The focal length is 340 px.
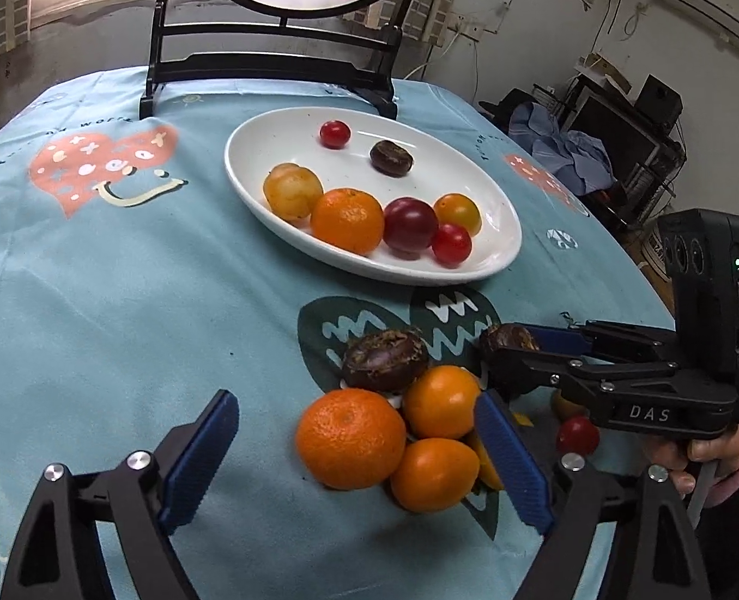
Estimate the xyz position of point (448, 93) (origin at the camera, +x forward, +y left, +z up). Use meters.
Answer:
(0.651, -0.187, 0.475)

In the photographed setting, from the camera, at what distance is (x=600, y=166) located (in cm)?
95.8

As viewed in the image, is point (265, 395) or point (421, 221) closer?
point (265, 395)

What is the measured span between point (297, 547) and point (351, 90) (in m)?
0.622

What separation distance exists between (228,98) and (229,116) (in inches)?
2.95

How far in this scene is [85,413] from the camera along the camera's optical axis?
0.351 ft

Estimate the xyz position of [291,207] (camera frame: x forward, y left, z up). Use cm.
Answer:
(19.8, 4.8, 5.8)

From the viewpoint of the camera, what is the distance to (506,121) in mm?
1057

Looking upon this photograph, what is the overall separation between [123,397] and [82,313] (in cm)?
5.8

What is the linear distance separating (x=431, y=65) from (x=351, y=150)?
103.1cm

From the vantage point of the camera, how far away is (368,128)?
339 mm

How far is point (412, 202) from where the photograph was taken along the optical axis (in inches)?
8.47

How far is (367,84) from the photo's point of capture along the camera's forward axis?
457 millimetres

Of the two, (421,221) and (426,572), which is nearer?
(426,572)

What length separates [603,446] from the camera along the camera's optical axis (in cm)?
18.4

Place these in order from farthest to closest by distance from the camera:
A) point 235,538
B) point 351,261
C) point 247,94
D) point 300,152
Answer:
point 247,94
point 300,152
point 351,261
point 235,538

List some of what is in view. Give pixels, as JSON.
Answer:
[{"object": "yellow fruit", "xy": [487, 465]}]

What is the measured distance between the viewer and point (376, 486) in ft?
0.447
